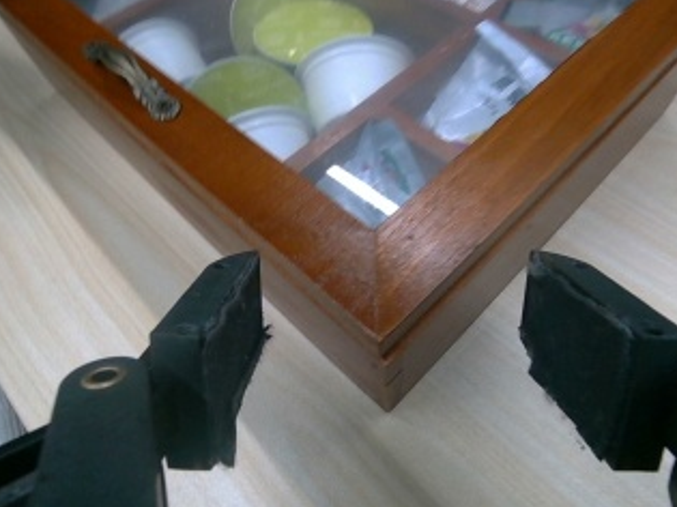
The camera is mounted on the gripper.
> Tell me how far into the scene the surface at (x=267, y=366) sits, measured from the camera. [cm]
16.9
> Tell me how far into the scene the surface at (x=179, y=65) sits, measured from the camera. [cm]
17.9
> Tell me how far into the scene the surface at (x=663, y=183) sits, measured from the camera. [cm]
19.4
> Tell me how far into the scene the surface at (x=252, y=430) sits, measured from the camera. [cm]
15.8
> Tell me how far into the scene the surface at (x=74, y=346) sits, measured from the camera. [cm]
18.1
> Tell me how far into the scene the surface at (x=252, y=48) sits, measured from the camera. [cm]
19.2
